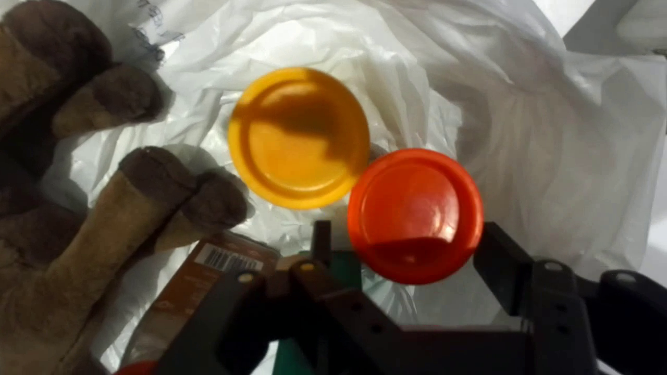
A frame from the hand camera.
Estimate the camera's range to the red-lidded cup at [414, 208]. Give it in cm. 14.7
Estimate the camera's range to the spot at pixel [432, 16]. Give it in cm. 12.4
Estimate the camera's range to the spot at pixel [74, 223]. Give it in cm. 18.2
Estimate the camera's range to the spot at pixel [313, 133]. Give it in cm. 13.7
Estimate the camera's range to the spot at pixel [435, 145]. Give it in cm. 18.4
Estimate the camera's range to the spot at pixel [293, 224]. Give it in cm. 20.3
